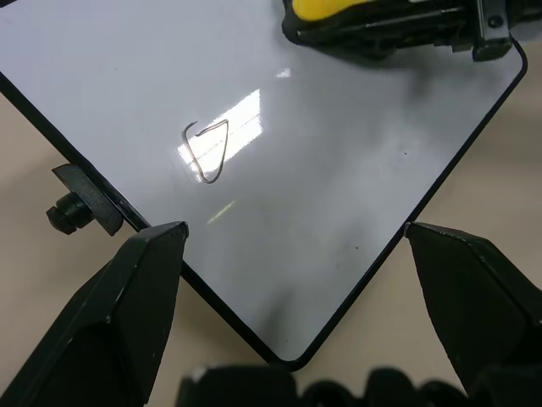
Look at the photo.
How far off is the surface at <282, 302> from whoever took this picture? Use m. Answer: Approximately 0.139 meters.
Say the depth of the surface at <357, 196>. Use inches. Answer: Approximately 6.3 inches.
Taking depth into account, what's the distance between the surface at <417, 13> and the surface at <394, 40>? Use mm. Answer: Approximately 14 millimeters.
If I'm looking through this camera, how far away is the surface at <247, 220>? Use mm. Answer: Approximately 141 millimeters.
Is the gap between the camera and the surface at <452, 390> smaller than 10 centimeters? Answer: Yep.
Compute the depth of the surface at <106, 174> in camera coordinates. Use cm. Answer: Approximately 12.3 centimeters.
